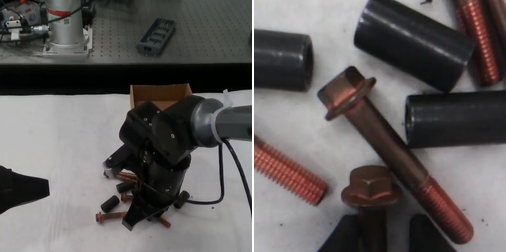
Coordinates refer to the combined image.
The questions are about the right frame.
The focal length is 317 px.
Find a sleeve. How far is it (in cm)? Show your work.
Location: (462, 118)
Opposite edges: (461, 92), (464, 144)
Span in the image = √((464 - 461)² + (144 - 92)²) = 52 px
Physical span ≈ 1.8 cm
Depth = focal length × physical span / span in the image = 317 × 1.8 / 52 = 11.0 cm
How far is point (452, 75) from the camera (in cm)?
10.0
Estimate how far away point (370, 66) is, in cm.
11.6
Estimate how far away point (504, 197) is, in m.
0.133
